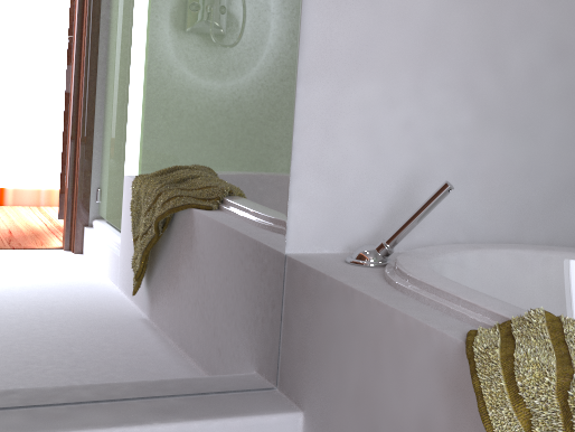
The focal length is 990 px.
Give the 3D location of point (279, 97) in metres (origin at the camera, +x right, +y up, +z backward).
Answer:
(-0.02, 0.27, -2.29)

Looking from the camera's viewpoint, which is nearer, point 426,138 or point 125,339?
point 125,339

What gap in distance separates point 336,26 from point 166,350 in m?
0.85

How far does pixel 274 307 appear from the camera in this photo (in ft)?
7.77

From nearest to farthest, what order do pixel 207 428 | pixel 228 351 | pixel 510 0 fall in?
pixel 207 428
pixel 228 351
pixel 510 0

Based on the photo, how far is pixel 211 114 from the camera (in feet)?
7.36

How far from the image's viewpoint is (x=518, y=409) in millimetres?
1418

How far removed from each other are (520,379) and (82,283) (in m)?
1.09

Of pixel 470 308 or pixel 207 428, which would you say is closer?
pixel 470 308

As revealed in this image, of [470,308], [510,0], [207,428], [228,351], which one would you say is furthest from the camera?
[510,0]

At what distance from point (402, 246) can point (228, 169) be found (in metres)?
0.51

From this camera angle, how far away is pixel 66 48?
6.91 feet

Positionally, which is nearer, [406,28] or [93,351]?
[93,351]

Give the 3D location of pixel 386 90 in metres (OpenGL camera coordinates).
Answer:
(0.24, 0.31, -2.42)

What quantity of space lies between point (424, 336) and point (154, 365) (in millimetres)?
762

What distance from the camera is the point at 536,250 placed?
2.47 metres

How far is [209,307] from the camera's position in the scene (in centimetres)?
231

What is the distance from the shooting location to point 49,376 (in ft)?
7.21

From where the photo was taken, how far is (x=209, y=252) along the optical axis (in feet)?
7.51

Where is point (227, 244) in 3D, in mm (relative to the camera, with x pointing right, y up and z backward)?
(-135, -64, -2302)

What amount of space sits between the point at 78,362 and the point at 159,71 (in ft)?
2.14

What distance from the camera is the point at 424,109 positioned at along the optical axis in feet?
8.08

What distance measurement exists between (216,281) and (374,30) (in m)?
0.71
